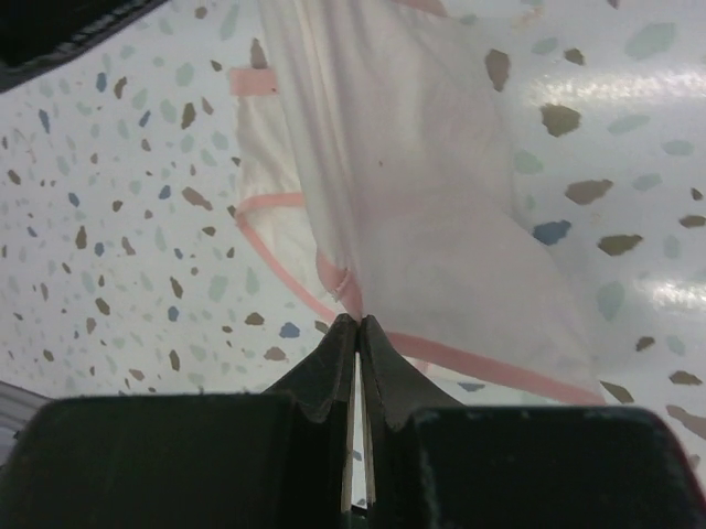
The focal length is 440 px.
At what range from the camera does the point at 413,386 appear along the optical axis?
8.5cm

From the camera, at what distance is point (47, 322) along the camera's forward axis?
0.466 meters

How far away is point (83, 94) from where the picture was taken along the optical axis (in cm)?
35.6

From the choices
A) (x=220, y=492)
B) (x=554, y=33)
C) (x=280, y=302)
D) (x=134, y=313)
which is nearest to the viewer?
(x=220, y=492)

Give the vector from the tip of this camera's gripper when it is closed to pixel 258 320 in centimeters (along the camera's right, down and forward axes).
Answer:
(-7.7, 1.9, 18.2)

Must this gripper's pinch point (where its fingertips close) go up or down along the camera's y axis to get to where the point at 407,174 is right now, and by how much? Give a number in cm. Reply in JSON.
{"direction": "up", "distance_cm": 7.3}

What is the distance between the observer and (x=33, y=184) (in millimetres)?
417

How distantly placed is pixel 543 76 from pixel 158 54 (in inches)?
10.46

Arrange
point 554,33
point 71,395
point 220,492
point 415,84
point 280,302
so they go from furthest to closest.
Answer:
1. point 71,395
2. point 280,302
3. point 415,84
4. point 554,33
5. point 220,492

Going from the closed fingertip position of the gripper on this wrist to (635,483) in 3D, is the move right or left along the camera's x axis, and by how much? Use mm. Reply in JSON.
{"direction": "right", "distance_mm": 21}

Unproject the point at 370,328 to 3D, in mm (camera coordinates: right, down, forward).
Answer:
(2, 17, 125)

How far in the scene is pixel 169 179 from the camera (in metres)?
0.338

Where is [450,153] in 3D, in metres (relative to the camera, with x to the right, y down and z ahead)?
(0.049, -0.065, 0.239)

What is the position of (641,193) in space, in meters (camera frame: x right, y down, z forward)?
(0.135, -0.037, 0.207)

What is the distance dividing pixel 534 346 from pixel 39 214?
0.464m

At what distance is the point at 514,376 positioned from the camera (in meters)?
0.257

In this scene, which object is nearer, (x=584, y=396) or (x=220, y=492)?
(x=220, y=492)

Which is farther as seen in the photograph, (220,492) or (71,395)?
(71,395)

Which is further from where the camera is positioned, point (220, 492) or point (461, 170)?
point (461, 170)

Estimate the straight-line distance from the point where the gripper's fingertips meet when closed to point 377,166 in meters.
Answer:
0.123

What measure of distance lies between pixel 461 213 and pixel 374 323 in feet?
0.439

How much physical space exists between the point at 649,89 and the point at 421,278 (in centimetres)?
14.3

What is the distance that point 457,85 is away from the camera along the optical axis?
0.754 ft

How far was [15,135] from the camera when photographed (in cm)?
41.0

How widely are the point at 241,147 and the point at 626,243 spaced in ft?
0.792

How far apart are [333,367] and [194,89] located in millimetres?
282

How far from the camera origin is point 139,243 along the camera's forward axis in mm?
370
